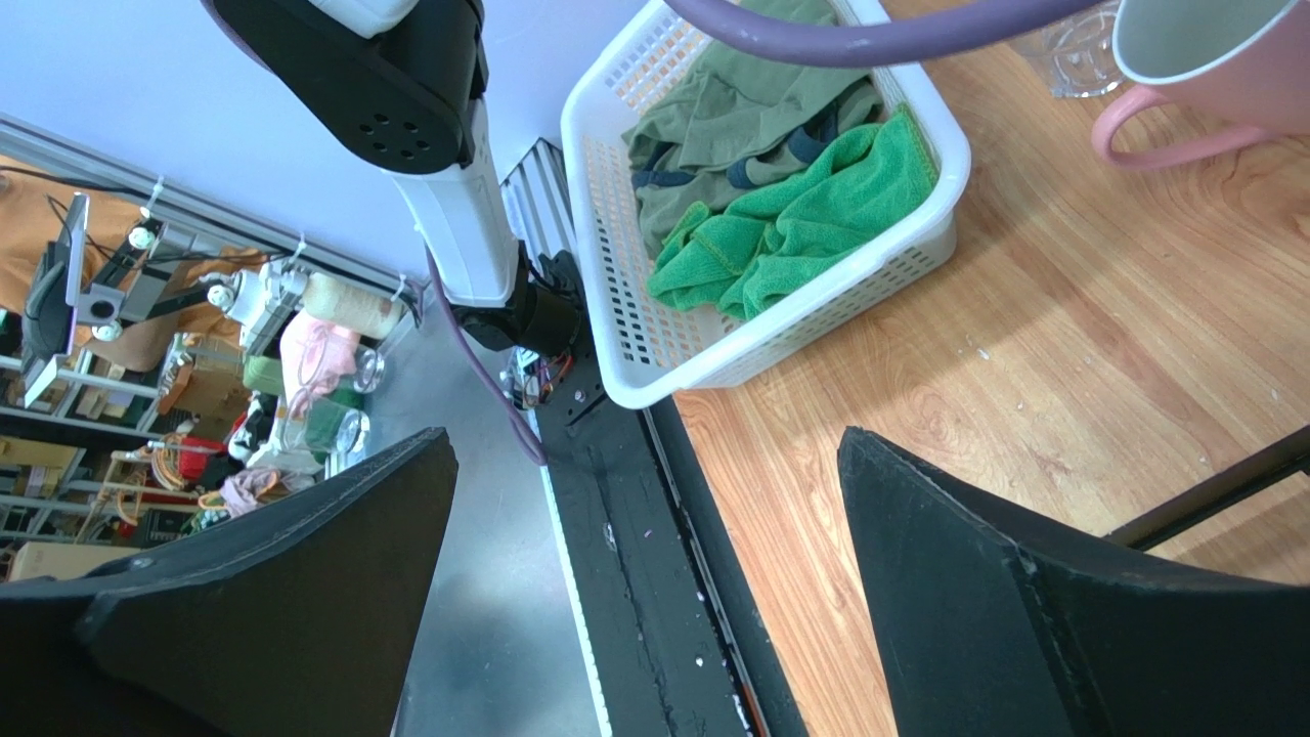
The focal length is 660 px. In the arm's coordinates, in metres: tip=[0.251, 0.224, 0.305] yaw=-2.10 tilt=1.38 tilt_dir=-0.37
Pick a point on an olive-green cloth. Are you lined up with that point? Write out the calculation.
Olive-green cloth: pixel (722, 107)
Spot straight below the gripper: (1003, 572)
Offset right in the image: about -0.117 m
Offset up in the image: about 0.366 m
Image right, in the arm's axes = (cos(yaw), sin(yaw)) = (cos(-2.10), sin(-2.10)) = (-0.505, -0.863)
Image up, in the arm's axes = (-sin(yaw), cos(yaw)) = (0.863, -0.505)
Move = offset right * image right + offset up * image up = -0.117 * (-0.505, -0.863) + 0.366 * (0.863, -0.505) = (0.375, -0.084) m
Target = tip + move = (0.251, 0.224) + (0.375, -0.084) = (0.626, 0.140) m
Length of the move = sqrt(0.375^2 + (-0.084)^2) = 0.384 m
Lined up (within 0.02 m)? 0.384 >= 0.02, so no
